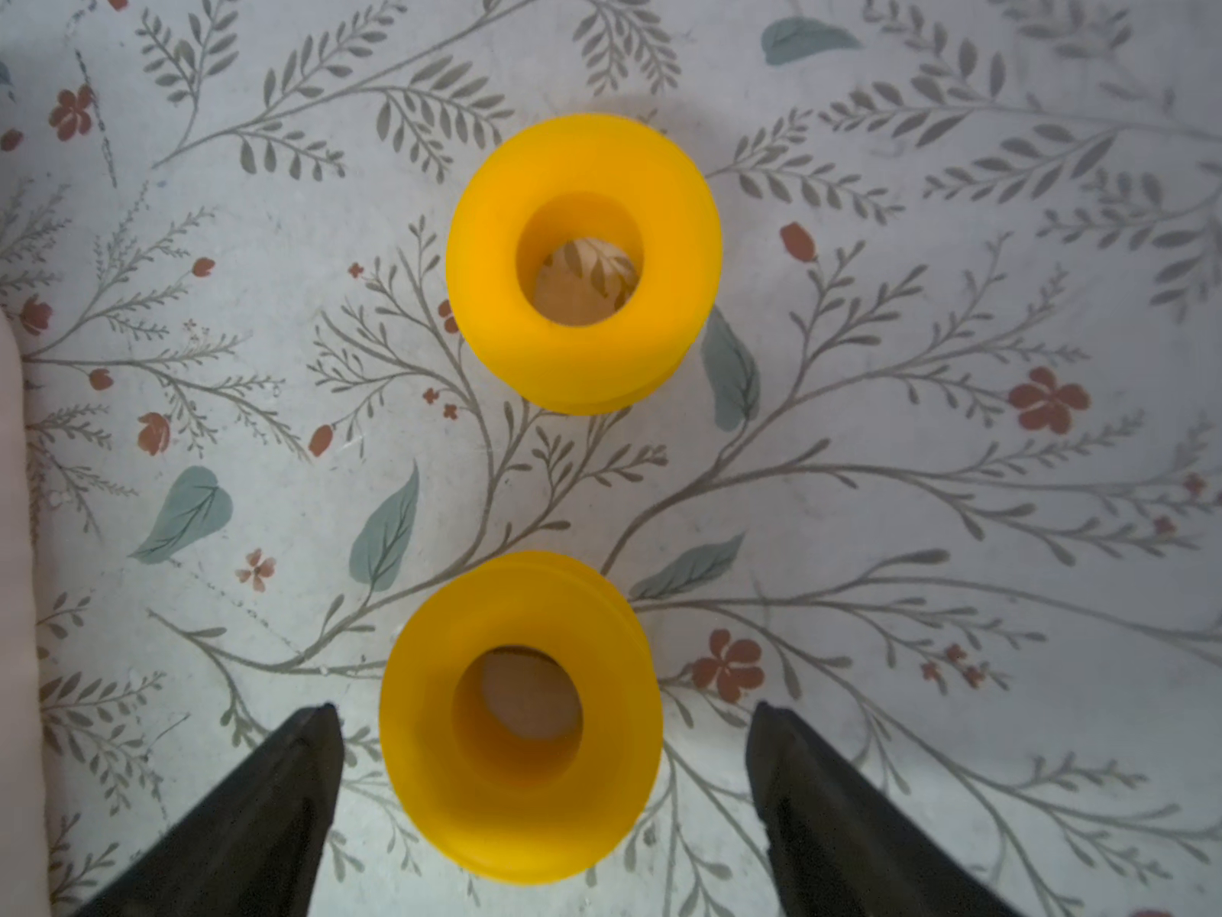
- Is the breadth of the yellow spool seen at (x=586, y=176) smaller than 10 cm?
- yes
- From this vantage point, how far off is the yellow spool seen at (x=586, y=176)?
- 10.9 cm
